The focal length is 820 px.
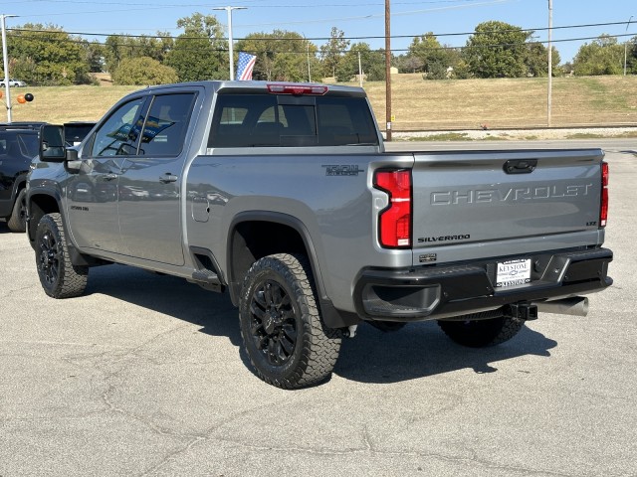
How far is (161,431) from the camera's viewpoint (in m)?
4.57

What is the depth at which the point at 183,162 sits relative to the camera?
6.04 m

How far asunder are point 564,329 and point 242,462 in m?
3.73

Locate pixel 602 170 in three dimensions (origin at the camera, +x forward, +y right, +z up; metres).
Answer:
(5.36, 1.85, 0.44)

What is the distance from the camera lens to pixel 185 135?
6.14m

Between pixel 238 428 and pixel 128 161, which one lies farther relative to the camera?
pixel 128 161

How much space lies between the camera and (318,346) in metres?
5.01

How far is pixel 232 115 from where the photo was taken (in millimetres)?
6184

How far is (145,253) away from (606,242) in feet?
23.4

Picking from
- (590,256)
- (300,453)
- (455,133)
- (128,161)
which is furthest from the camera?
(455,133)

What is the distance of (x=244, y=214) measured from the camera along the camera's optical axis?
5.39 m

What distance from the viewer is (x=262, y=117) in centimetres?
634

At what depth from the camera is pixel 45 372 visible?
575cm

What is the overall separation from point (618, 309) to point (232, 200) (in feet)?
13.1

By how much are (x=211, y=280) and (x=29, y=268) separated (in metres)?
5.05

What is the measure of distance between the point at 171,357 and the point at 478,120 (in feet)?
210

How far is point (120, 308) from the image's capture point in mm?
7871

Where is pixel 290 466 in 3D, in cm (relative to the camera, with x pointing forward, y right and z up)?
(406, -14, -113)

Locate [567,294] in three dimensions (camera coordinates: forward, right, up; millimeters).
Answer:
(5145, 1561, -352)

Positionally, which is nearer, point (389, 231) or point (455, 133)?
point (389, 231)

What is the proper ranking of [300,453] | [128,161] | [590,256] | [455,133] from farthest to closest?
[455,133], [128,161], [590,256], [300,453]

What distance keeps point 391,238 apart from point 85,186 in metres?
3.91

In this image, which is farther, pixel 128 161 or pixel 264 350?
pixel 128 161
